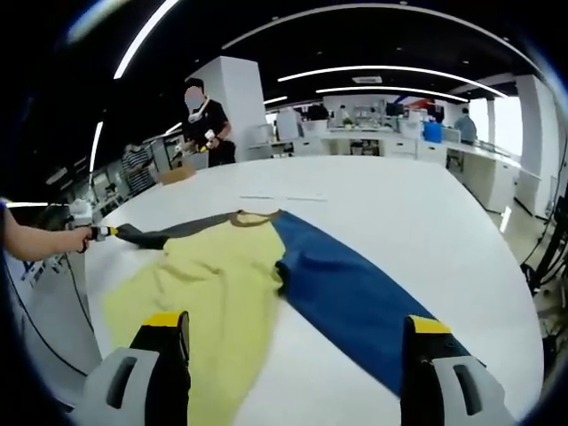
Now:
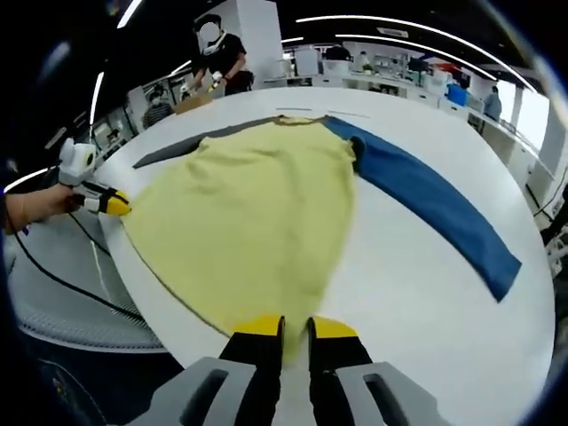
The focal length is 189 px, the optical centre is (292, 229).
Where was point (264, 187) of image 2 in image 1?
[201, 315]
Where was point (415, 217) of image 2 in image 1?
[335, 351]
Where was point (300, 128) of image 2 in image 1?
[251, 230]
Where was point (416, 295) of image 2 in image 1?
out of view
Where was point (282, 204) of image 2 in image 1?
[211, 337]
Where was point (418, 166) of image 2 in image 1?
[362, 273]
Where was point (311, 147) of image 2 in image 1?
[251, 264]
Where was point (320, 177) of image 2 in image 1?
[247, 307]
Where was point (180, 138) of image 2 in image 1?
[156, 226]
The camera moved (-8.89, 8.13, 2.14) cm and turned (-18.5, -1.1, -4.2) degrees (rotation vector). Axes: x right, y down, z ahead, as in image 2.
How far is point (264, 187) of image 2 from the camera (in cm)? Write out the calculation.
Same point in image 1: (201, 315)
Lens distortion: too large to triangulate
Estimated depth ~ 21.5 cm
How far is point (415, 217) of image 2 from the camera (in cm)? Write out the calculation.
Same point in image 1: (335, 351)
Lens distortion: too large to triangulate
Estimated depth ~ 16.6 cm
